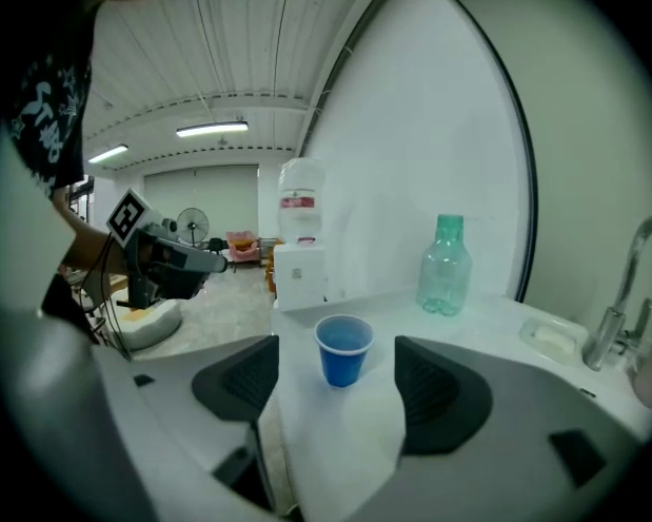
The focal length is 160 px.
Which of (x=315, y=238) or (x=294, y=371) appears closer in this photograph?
(x=294, y=371)

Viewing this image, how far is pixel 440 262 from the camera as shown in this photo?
0.317m

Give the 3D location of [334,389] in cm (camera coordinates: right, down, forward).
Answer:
(0.9, 16.2, 16.8)

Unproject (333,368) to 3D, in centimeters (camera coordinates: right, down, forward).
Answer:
(0.8, 12.5, 16.4)

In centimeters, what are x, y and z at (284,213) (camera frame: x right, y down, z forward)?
(-23.0, -26.3, 84.9)

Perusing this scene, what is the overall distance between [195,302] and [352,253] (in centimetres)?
219.7

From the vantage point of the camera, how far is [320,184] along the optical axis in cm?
86.3

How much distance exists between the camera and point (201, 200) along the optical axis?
10.561ft

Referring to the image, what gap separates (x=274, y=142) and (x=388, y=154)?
355.7 centimetres

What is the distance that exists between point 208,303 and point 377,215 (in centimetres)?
229.6

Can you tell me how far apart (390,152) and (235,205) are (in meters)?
3.943

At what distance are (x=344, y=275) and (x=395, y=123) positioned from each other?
106.7cm

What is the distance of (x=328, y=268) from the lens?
1.756m

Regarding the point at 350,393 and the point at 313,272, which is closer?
the point at 350,393

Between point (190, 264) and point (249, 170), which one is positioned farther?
point (249, 170)

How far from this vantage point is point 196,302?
181.7cm

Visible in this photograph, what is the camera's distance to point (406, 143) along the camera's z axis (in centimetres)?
53.8

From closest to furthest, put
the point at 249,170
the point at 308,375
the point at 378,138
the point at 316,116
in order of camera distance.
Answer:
the point at 308,375 < the point at 378,138 < the point at 316,116 < the point at 249,170

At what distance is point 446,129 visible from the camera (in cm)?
35.0

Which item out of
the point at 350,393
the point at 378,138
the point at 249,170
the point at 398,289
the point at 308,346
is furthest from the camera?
the point at 249,170

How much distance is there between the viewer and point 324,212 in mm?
1758

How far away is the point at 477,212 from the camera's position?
0.320 m

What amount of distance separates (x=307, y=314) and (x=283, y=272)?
21.99 inches
